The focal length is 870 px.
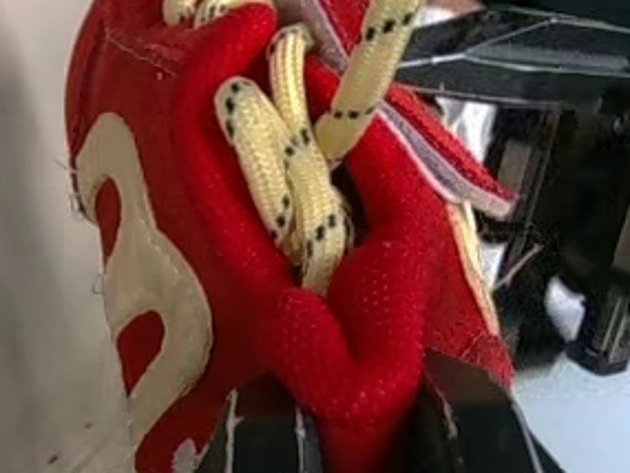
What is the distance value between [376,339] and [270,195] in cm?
2.3

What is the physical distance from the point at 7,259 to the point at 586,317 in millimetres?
153

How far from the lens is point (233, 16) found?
0.11 meters

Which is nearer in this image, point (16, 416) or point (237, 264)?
point (237, 264)

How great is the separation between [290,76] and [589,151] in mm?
117

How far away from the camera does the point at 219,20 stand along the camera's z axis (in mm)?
111

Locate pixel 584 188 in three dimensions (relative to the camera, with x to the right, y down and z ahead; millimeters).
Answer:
(62, -11, 205)

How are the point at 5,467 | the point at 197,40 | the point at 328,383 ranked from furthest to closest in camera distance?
the point at 5,467 → the point at 197,40 → the point at 328,383

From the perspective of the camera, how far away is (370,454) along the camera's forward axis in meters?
0.08

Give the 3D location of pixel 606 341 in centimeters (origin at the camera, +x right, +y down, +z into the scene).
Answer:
(6.8, 2.5, 20.3)

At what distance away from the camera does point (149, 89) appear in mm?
111

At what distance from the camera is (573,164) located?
0.20 meters

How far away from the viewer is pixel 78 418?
0.27 m

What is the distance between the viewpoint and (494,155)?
218 mm

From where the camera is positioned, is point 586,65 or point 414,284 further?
point 586,65

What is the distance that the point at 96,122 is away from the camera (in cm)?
12.8

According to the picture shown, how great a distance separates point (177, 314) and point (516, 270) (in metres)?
0.14

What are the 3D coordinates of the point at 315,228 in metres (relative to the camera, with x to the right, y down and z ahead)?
(0.000, -0.001, 0.093)

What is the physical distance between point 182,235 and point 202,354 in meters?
0.01

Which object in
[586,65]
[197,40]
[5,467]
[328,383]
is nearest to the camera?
[328,383]

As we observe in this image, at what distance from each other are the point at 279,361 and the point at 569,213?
146mm

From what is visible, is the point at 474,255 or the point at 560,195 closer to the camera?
the point at 474,255

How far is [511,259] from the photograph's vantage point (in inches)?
8.76
